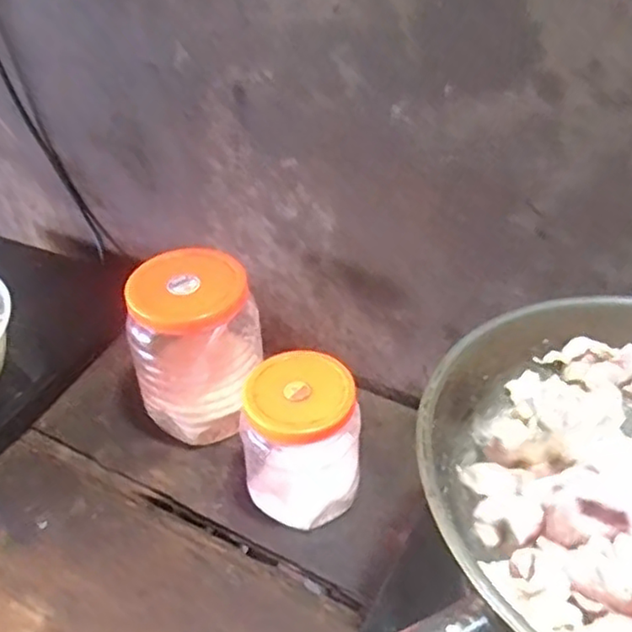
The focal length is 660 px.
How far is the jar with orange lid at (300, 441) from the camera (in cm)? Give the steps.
Opposite edges: (302, 350), (303, 530)
Real size ≈ 15.6 cm
Apparent size = √((303 − 302)² + (530 − 350)²) = 180 px
Distance from the camera = focal length × real size / apparent size = 660 × 15.6 / 180 = 57.2 cm
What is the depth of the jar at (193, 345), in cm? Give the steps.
Opposite edges: (193, 247), (193, 445)
Real size ≈ 19.1 cm
Apparent size = 445 − 247 = 198 px
Distance from the camera = focal length × real size / apparent size = 660 × 19.1 / 198 = 63.7 cm
